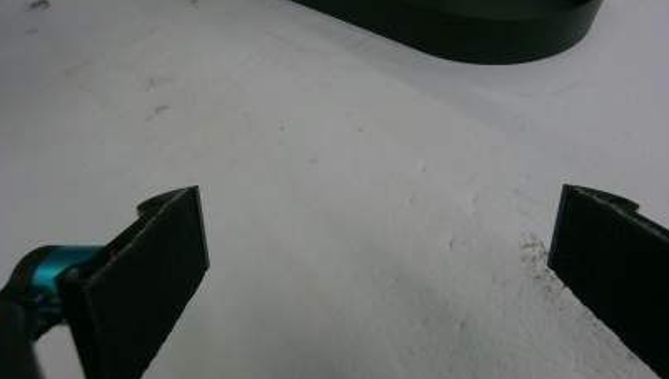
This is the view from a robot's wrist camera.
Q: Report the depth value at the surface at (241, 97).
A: around 227 millimetres
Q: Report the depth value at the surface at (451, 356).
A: around 127 millimetres
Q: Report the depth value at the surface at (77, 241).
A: around 172 millimetres
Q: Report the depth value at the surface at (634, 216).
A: around 71 millimetres
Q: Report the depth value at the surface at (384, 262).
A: around 151 millimetres
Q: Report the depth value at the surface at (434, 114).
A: around 203 millimetres
